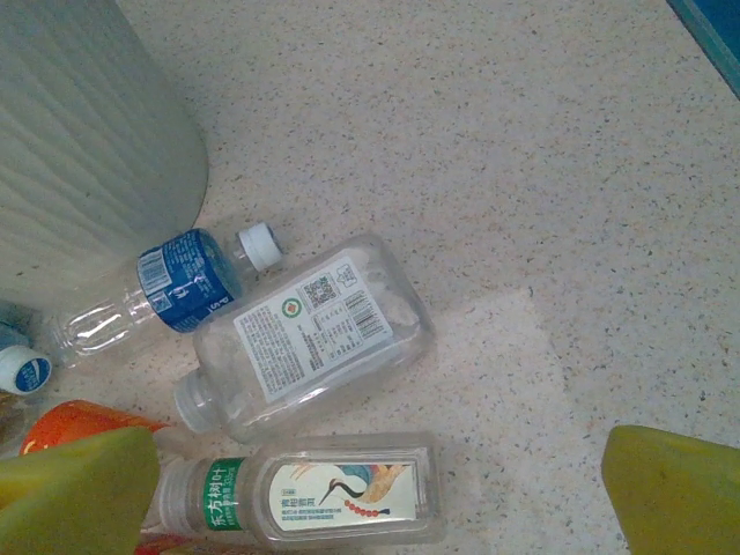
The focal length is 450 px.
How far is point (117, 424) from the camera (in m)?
0.270
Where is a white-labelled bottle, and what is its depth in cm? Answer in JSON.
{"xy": [342, 320], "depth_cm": 27.3}
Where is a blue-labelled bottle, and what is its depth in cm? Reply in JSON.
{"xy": [186, 278], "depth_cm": 29.0}
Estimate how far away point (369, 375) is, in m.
0.269
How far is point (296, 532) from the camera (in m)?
0.231
